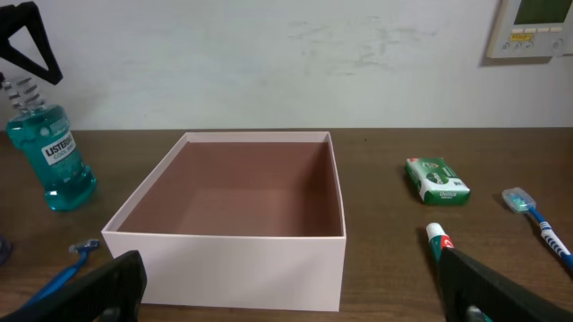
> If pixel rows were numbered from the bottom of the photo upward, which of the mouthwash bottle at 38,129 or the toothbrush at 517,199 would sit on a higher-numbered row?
the mouthwash bottle
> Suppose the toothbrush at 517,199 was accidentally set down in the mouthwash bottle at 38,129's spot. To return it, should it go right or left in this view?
right
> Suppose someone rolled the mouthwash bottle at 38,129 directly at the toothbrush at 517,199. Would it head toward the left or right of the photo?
right
